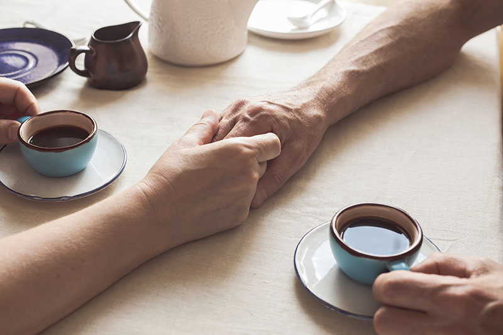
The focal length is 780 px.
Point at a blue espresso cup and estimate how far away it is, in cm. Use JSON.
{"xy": [370, 259], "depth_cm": 61.7}
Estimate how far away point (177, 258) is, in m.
0.686
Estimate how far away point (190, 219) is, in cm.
69.1
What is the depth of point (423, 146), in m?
0.836
